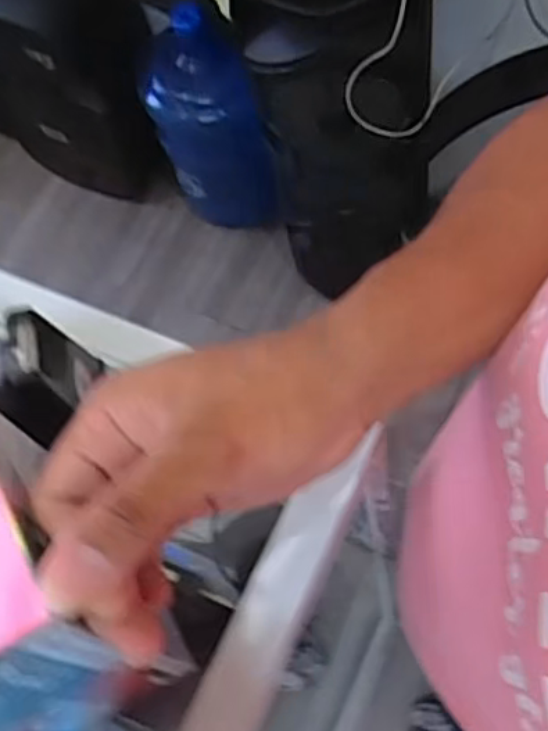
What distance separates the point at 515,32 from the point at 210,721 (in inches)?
37.31

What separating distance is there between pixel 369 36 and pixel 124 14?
0.646m

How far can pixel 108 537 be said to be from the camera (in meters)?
0.249

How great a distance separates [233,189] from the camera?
1.646 m

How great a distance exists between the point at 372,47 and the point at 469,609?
822mm

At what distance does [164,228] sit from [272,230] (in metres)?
0.239

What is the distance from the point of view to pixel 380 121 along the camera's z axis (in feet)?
3.663

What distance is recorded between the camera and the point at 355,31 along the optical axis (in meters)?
0.973

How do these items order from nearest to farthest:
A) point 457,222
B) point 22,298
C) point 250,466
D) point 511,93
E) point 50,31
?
point 250,466, point 457,222, point 22,298, point 511,93, point 50,31

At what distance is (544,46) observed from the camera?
101.9cm

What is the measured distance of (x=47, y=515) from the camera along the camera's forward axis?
0.894 ft

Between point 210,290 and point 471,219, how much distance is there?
1.379m

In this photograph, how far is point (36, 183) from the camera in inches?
72.70

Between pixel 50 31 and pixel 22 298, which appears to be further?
pixel 50 31

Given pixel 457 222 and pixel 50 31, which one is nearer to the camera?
pixel 457 222

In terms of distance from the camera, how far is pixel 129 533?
250 millimetres

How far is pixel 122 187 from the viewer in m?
1.799

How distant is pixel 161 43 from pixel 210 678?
4.221 ft

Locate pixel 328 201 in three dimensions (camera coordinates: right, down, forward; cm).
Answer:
(9.5, -26.9, 130.6)

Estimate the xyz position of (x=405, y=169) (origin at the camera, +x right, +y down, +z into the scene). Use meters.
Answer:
(0.207, -0.299, 1.201)

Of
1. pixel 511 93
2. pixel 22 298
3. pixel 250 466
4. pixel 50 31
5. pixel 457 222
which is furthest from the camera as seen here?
pixel 50 31

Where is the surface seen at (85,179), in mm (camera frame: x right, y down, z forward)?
(-404, -406, 1814)
